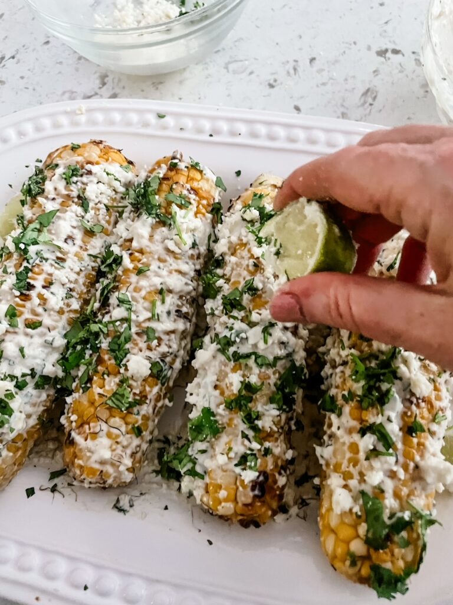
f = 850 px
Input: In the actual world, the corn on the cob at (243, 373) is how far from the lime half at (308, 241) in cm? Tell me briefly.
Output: Around 6.8 centimetres.
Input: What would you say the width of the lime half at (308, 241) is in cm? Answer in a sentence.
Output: That'd be about 3.8 centimetres.
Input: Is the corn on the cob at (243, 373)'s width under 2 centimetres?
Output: No.
